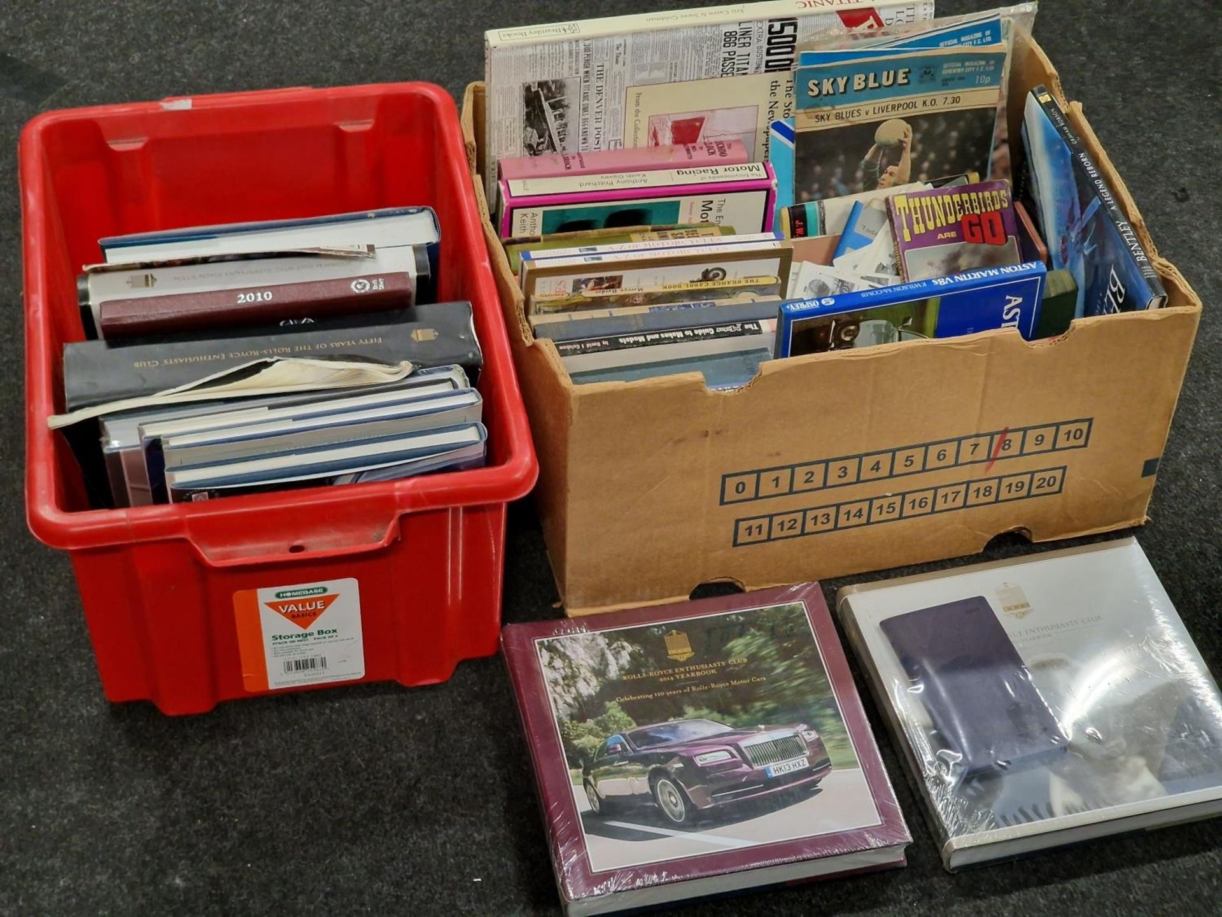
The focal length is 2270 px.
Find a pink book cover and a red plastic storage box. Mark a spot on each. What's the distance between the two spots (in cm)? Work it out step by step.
Pink book cover: pixel (637, 199), depth ≈ 173.6 cm
Red plastic storage box: pixel (268, 533), depth ≈ 154.0 cm
Gap across the image ≈ 35.4 cm
Depth gap = 173.6 - 154.0 = 19.6 cm
Straight-line distance = √(gap across the image² + depth gap²) = √(35.4² + 19.6²) = 40.5 cm
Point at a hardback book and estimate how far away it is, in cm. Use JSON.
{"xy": [229, 353], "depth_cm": 160.0}
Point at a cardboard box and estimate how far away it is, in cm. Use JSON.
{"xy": [848, 442], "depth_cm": 168.1}
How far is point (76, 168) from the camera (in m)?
1.782
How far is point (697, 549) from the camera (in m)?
1.721
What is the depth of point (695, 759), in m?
1.626
